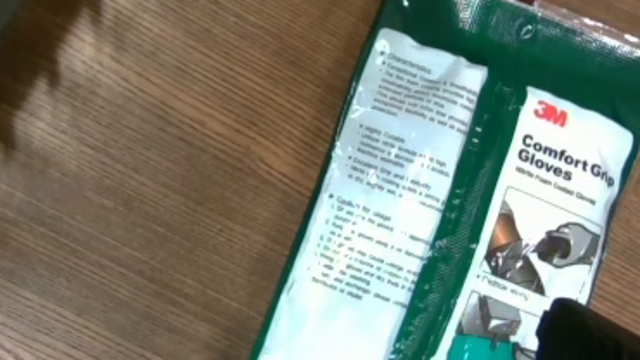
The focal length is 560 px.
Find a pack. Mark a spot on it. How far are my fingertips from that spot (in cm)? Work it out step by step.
Where the fingertips would meet: at (247, 333), depth ≈ 9.5 cm
Pack: at (476, 220), depth ≈ 23.9 cm
Ahead = object depth - fingertip depth = 23.9 - 9.5 = 14.4 cm
Right of the fingertips ≈ 9.6 cm
Down from the fingertips ≈ 0.3 cm
Total distance = √(ahead² + right² + down²) = √(14.4² + 9.6² + 0.3²) = 17.3 cm
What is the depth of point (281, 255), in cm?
25.4
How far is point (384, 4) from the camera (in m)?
0.259
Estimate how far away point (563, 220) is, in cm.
24.4
